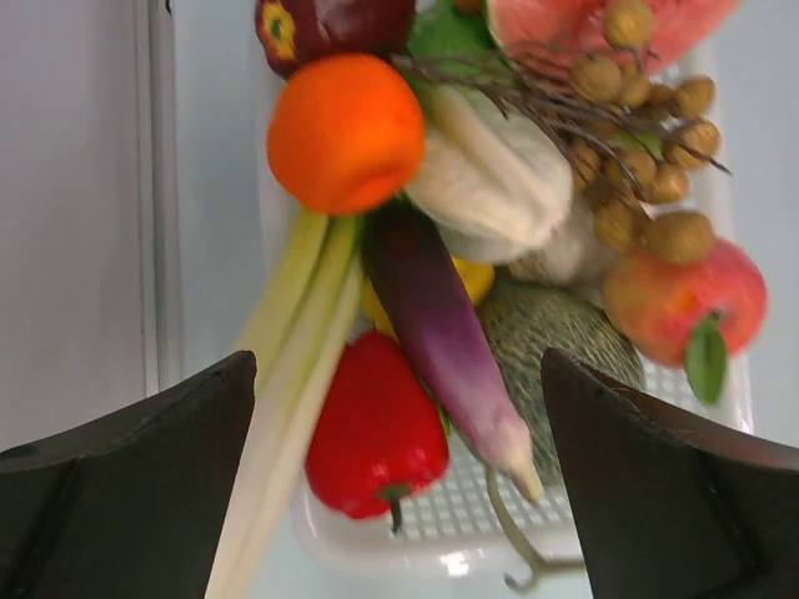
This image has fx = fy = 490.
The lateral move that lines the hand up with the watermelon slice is 8.5 centimeters right.
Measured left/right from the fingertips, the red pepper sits 1.0 centimeters left.
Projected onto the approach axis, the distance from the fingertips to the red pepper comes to 0.9 centimeters.
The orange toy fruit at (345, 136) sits 10.1 centimeters from the gripper's fingertips.
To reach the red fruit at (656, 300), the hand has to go right.
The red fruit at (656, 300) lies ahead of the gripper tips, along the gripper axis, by 6.8 centimeters.
